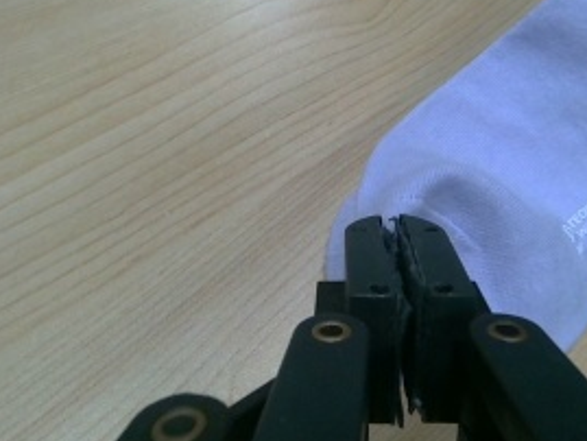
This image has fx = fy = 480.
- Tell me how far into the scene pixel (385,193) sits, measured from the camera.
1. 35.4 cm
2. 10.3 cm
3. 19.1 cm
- 2
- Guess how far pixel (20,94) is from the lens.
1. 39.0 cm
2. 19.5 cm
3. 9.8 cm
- 2
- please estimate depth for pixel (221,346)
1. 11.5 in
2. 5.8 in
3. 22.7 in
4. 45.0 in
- 2
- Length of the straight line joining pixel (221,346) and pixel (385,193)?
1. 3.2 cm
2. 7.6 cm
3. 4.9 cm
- 2
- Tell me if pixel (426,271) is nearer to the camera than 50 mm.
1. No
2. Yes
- 1
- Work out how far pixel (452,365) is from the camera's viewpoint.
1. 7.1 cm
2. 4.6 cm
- 1
